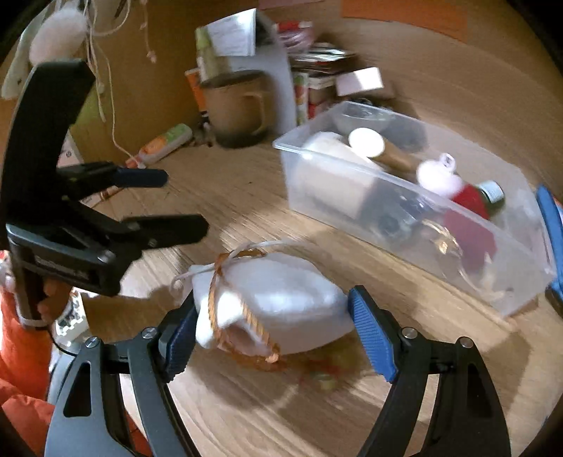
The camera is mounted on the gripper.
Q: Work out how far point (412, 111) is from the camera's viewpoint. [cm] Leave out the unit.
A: 26.3
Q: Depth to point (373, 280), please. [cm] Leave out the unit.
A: 16.0
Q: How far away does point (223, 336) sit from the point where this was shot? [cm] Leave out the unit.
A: 8.3
